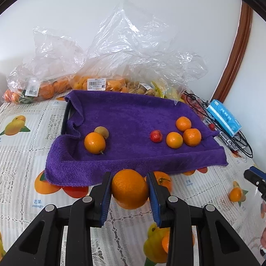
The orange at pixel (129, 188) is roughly 29 mm across.
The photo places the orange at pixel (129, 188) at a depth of 92 mm.
